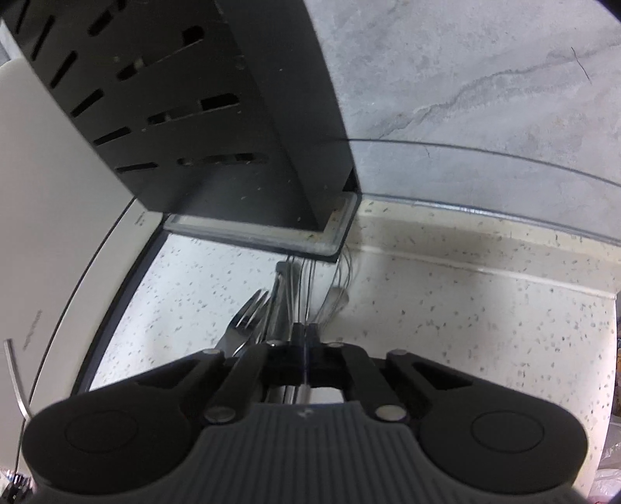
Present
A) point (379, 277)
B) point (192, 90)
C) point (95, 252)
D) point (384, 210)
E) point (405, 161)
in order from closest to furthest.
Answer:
1. point (192, 90)
2. point (405, 161)
3. point (384, 210)
4. point (379, 277)
5. point (95, 252)

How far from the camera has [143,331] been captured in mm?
241

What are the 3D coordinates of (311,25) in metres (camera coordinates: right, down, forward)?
(0.002, -0.104, 0.096)

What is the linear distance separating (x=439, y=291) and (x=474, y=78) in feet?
0.442

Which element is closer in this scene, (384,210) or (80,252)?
(384,210)

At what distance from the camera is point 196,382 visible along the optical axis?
70 mm

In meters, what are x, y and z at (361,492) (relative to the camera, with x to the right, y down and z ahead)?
(0.009, 0.038, 0.036)

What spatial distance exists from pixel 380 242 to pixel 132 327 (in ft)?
0.815

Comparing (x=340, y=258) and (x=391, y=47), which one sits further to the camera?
(x=340, y=258)

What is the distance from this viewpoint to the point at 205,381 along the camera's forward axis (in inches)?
2.92

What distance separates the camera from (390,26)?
3.43 inches

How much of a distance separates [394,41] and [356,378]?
0.129 meters

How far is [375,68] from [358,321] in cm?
15.1

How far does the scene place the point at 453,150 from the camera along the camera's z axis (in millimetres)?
130

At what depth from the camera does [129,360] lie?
0.228m

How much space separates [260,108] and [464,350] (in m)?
0.170

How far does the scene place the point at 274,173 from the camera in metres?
0.119

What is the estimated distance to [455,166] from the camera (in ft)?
0.450

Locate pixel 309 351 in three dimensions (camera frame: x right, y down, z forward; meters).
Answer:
(0.001, 0.031, 0.096)

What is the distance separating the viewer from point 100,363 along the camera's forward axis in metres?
0.237

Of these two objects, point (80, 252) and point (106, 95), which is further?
point (80, 252)

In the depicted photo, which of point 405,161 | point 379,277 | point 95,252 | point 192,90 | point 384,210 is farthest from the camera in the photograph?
point 95,252

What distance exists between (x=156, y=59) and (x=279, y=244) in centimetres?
12.2
